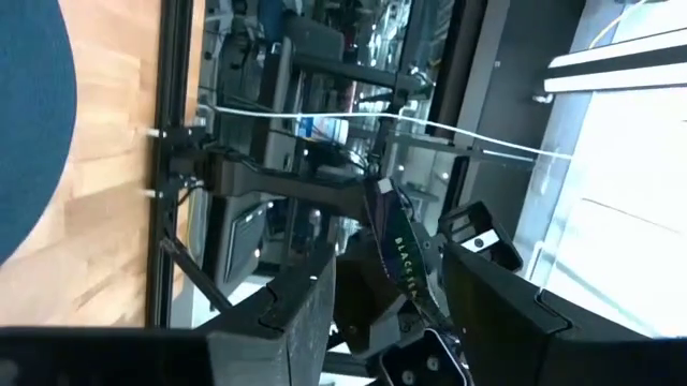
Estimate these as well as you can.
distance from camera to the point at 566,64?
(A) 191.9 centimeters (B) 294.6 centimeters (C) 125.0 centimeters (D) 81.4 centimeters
A
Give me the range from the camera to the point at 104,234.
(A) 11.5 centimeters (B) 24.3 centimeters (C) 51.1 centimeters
C
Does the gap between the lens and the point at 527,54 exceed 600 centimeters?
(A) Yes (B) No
B
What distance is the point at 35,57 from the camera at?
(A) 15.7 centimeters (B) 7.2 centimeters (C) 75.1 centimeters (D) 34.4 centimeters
D
